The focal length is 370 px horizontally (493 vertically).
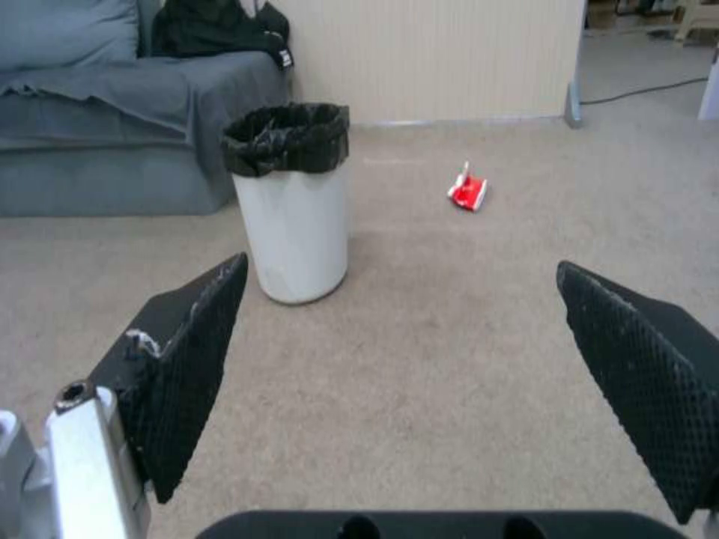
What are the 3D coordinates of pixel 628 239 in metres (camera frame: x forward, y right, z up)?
(0.833, 0.608, 0.063)

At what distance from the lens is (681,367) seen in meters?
0.075

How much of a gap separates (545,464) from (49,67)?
1848mm

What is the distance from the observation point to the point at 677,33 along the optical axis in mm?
2785

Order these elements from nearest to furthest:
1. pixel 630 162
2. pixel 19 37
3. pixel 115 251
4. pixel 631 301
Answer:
1. pixel 631 301
2. pixel 115 251
3. pixel 630 162
4. pixel 19 37

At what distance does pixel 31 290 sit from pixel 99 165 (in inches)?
14.05

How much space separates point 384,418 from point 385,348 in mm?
122

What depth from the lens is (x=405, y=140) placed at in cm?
150.7

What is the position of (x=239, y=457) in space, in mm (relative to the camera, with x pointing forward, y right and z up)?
(503, -165, -186)

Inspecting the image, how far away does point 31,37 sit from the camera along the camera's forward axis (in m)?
1.372

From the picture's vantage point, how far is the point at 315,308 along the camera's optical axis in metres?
0.736

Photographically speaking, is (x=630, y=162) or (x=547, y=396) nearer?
(x=547, y=396)

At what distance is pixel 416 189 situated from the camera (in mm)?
1134

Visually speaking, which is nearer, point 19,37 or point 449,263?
point 449,263

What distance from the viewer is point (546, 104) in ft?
5.130

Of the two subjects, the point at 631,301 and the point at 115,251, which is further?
the point at 115,251

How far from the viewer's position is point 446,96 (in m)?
1.618

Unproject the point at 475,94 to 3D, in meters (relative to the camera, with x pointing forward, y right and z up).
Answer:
(1.596, 0.499, 0.591)

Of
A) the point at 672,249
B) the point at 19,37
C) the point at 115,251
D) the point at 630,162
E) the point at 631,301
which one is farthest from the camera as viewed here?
the point at 19,37

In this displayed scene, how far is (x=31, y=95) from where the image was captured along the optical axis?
103.4 cm

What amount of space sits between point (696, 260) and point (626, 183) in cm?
35.3

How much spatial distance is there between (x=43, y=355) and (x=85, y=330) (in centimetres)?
7.2

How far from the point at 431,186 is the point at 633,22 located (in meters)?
4.264
